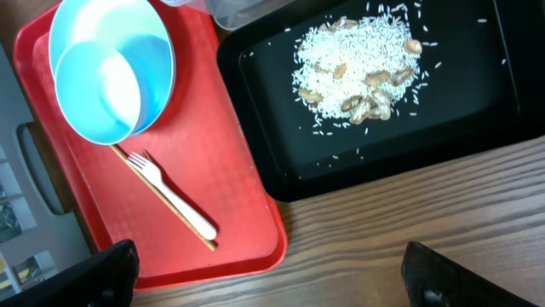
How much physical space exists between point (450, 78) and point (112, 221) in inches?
18.93

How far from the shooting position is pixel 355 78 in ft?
0.93

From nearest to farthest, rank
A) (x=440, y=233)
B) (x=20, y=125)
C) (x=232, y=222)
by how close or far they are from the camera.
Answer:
(x=440, y=233) < (x=232, y=222) < (x=20, y=125)

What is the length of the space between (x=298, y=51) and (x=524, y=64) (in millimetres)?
204

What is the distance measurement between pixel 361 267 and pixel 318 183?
0.397 ft

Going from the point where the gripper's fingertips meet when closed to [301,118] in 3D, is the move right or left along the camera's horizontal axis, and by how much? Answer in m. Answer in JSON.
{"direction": "right", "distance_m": 0.036}

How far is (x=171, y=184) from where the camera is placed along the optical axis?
37.9cm

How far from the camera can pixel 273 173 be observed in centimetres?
32.6

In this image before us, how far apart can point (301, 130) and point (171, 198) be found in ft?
0.65

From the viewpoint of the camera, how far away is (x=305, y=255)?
0.35 m

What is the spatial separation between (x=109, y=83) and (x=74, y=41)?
0.219 feet

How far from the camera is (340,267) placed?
1.131 ft

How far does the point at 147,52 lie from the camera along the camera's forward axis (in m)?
0.34

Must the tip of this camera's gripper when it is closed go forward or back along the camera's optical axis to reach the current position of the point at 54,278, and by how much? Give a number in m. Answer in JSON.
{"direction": "back", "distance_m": 0.030}

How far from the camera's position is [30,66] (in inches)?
15.39

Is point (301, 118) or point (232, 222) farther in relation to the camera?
point (232, 222)

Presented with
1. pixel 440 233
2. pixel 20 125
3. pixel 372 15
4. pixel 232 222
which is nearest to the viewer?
pixel 372 15

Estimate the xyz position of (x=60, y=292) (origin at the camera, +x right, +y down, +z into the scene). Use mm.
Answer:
(-47, 31, 61)

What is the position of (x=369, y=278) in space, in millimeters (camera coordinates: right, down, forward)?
(122, 154, 338)

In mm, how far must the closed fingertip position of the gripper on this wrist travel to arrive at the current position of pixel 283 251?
263

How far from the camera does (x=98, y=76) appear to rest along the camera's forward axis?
0.36m

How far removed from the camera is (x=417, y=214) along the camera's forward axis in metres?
0.31

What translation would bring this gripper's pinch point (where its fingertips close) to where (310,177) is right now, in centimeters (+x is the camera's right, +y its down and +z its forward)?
(4.8, -0.5, 23.1)

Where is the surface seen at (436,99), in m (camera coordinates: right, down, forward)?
(0.167, -0.054, 0.275)

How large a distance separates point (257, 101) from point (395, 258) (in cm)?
24.6

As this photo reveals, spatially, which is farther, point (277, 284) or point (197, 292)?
point (197, 292)

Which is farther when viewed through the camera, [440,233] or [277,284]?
[277,284]
